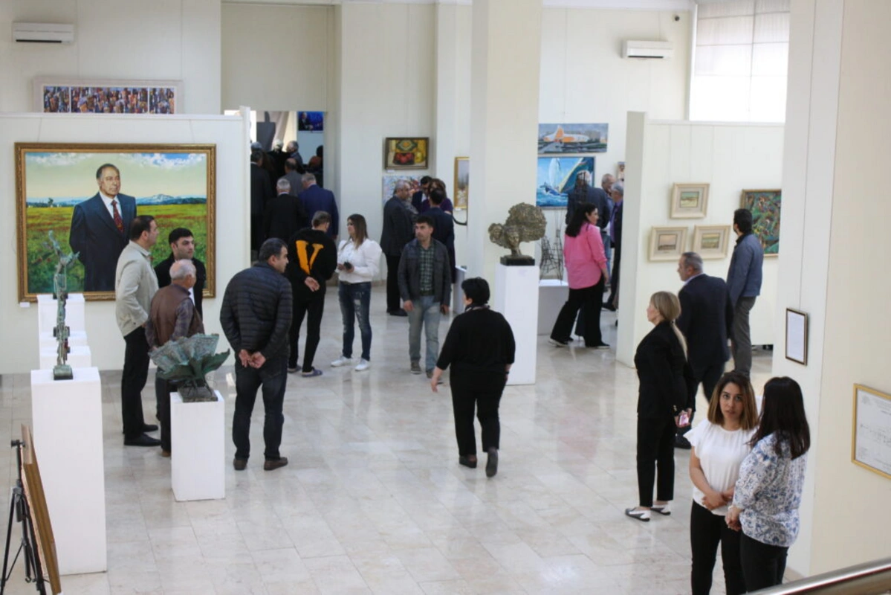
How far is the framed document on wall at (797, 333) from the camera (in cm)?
659.0
